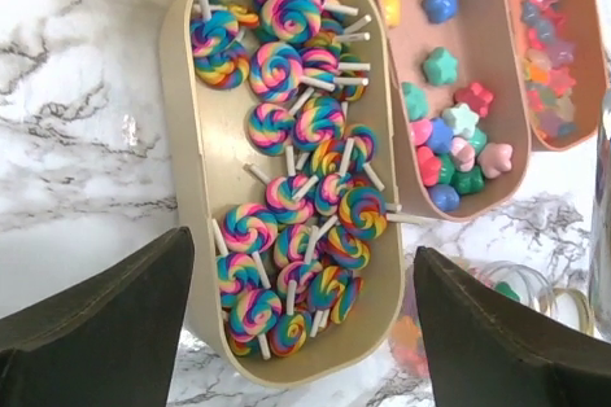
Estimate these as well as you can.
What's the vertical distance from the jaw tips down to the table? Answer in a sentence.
I'd estimate 11 centimeters.
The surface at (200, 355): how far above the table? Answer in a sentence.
Its height is 0 centimeters.
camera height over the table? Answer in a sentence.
The camera is at 23 centimeters.
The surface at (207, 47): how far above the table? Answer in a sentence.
It's 2 centimeters up.
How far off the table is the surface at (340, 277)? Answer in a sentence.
It's 3 centimeters up.
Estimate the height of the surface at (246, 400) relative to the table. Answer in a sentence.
It's 0 centimeters up.
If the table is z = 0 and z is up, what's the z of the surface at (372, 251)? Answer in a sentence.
It's 3 centimeters up.
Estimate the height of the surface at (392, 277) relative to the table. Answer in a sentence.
Its height is 4 centimeters.
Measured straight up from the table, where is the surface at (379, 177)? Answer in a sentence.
Its height is 4 centimeters.
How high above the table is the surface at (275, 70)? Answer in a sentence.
It's 2 centimeters up.
